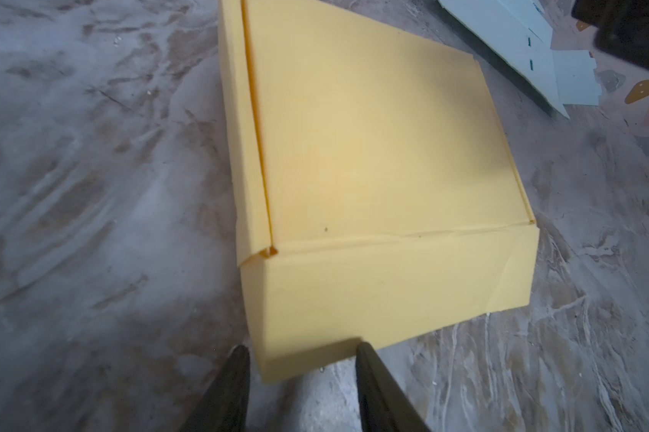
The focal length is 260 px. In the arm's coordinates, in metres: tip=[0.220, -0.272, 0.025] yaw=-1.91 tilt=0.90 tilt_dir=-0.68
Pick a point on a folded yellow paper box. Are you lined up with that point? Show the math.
Folded yellow paper box: at (377, 132)
Spot straight below the gripper: (300, 364)
Gap right in the picture ≈ 0.024 m
Gap up in the picture ≈ 0.083 m
Picture right, in the arm's axes = (cos(yaw), sin(yaw)) = (cos(-1.91), sin(-1.91)) = (-0.333, -0.943)
Picture up, in the arm's axes = (-sin(yaw), cos(yaw)) = (0.943, -0.333)
Move = gap right × picture right + gap up × picture up = 0.024 × (-0.333, -0.943) + 0.083 × (0.943, -0.333) = (0.070, -0.050) m
Target = tip + move = (0.220, -0.272) + (0.070, -0.050) = (0.290, -0.322) m
Length of the move = √(0.070² + (-0.050)²) = 0.086 m
Lined up (within 0.02 m)? 0.086 ≥ 0.02, so no
